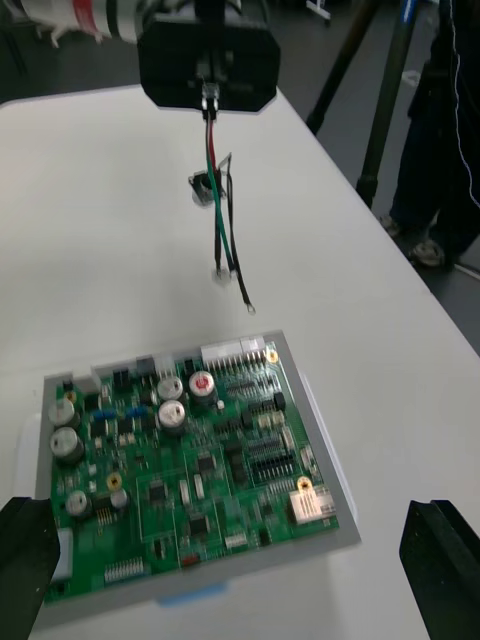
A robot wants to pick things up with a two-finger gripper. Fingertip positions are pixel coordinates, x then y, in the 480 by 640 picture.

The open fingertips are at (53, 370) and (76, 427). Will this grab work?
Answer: No

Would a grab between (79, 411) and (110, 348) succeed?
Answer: No

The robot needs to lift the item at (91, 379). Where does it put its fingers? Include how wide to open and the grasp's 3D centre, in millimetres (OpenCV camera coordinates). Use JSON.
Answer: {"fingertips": [[80, 360], [97, 406]], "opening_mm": 44, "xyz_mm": [-109, 46, 292]}

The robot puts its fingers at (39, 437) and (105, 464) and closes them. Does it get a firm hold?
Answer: No

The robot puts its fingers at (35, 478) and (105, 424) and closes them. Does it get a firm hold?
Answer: Yes

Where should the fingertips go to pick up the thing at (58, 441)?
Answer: [[48, 462], [93, 438]]

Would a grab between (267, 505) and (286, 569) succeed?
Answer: No

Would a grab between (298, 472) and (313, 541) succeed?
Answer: Yes

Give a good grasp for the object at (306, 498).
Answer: [[292, 455], [326, 562]]

